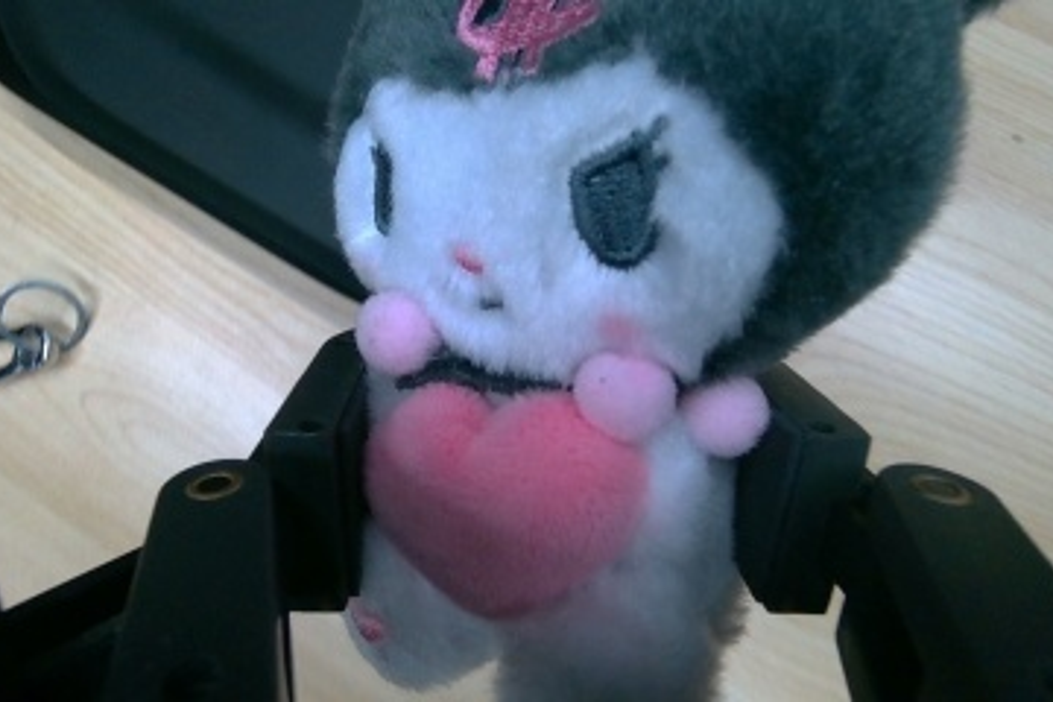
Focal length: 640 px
The pink heart has a depth from the camera of 7.3 cm.
The plush toy has a depth from the camera of 6.2 cm.
The width across the pink heart works out to 3.1 cm.
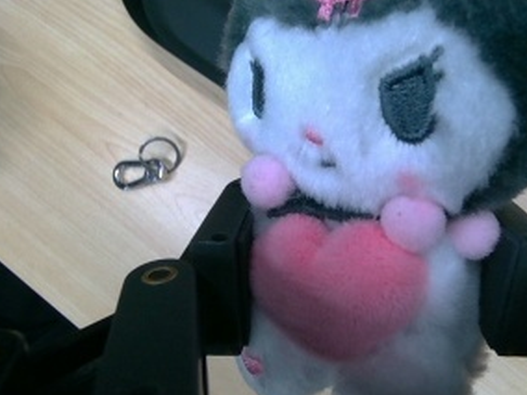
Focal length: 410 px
The plush toy has a depth from the camera of 6.1 cm.
The pink heart has a depth from the camera of 7.3 cm.
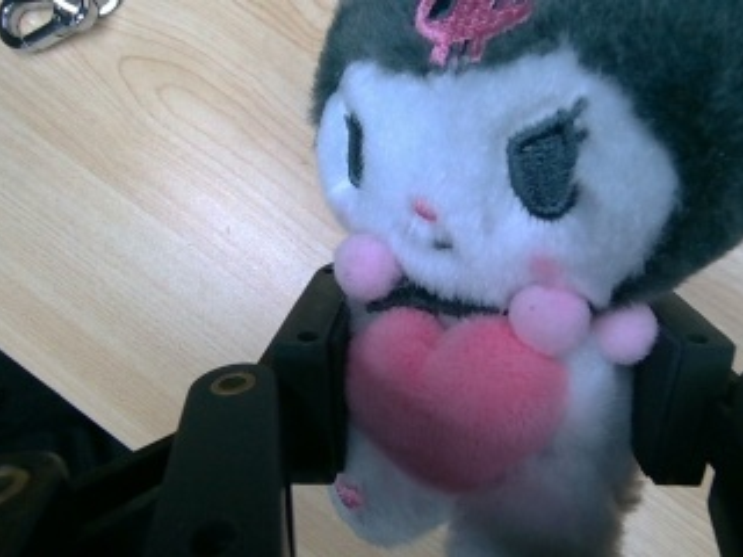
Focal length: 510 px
The plush toy has a depth from the camera of 6.1 cm.
The pink heart has a depth from the camera of 7.3 cm.
